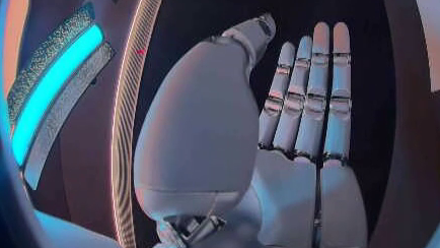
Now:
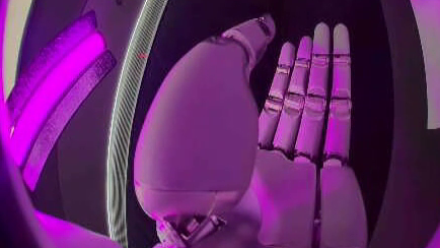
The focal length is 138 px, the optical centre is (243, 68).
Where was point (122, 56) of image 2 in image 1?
[120, 53]
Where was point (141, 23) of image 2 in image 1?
[138, 19]
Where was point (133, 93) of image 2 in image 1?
[133, 89]
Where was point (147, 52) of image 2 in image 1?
[145, 47]
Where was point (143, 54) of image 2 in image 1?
[141, 50]
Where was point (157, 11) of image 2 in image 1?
[154, 6]
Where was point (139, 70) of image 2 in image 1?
[138, 66]
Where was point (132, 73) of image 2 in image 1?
[131, 70]
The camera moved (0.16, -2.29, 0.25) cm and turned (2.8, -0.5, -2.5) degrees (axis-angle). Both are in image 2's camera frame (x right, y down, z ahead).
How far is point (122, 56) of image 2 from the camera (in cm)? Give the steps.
Same point in image 1: (120, 53)
Lens distortion: too large to triangulate
Estimated depth ≈ 112.1 cm
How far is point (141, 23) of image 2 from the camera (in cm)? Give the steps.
Same point in image 1: (138, 19)
Lens distortion: too large to triangulate
Estimated depth ≈ 123.5 cm
